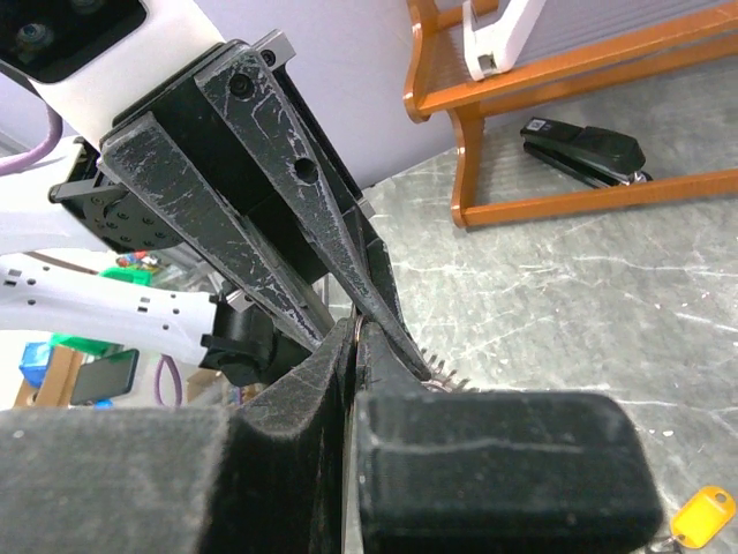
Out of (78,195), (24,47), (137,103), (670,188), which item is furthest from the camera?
(670,188)

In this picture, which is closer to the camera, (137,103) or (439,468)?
(439,468)

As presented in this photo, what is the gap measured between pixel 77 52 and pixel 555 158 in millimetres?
472

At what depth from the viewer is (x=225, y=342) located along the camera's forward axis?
1.481ft

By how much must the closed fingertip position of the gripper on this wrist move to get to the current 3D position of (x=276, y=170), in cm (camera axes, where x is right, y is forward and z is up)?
(-3.0, 0.0, 5.1)

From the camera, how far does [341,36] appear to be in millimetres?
526

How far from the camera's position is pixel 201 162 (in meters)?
0.161

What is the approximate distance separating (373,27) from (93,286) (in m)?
0.406

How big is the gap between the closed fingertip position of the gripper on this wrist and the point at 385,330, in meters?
0.006

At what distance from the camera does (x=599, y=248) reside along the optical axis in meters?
0.450

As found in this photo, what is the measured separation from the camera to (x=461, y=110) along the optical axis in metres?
0.536

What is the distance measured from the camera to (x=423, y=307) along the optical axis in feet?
1.731

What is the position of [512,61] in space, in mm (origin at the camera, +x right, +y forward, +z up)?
(119, 396, 186)

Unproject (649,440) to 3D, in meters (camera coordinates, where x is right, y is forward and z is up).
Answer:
(0.216, 0.357, -0.132)

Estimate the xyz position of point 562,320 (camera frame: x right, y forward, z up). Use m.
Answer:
(0.178, 0.437, -0.045)

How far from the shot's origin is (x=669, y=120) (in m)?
0.474

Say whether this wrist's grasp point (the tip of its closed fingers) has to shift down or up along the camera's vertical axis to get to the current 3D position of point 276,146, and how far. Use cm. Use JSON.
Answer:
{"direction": "up", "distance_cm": 5.9}

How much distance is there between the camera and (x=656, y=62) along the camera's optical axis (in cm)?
49.2

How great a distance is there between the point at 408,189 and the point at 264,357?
30.4 centimetres

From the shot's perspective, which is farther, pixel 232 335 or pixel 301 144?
pixel 232 335

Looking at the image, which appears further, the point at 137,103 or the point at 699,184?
the point at 699,184

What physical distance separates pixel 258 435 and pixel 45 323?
468mm

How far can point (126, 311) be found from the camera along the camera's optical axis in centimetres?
42.3

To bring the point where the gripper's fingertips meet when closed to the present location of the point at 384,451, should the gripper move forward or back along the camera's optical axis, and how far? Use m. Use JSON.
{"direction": "back", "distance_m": 0.117}

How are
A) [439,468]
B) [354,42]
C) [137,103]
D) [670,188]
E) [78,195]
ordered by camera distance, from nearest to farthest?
[439,468], [137,103], [78,195], [670,188], [354,42]

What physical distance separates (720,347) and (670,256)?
9.2cm

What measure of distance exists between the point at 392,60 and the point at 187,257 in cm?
49.4
